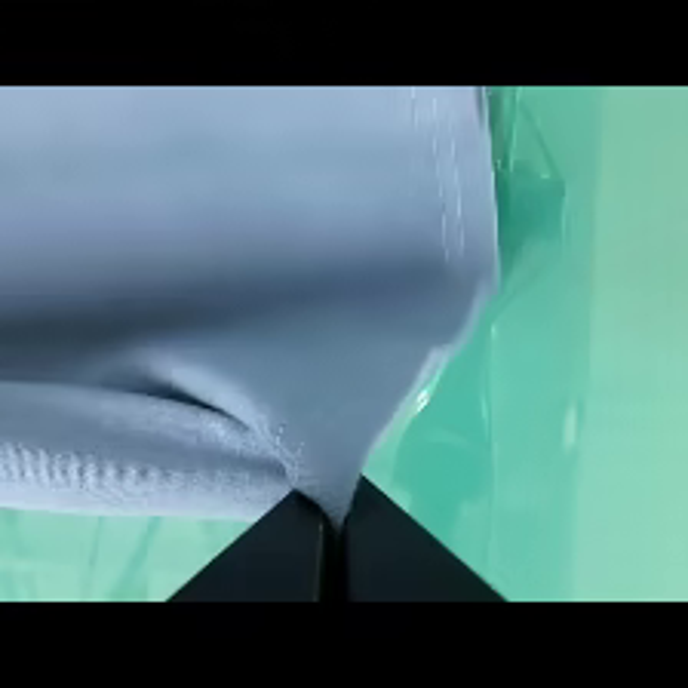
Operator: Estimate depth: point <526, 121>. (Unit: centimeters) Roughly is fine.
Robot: 25 cm
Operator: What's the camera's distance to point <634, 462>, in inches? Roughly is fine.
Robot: 12 in
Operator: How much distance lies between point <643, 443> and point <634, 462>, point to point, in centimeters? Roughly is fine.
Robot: 1 cm
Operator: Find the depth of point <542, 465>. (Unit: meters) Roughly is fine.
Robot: 0.31 m
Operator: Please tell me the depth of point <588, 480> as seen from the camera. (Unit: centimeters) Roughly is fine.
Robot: 30 cm
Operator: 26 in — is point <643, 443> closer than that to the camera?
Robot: Yes
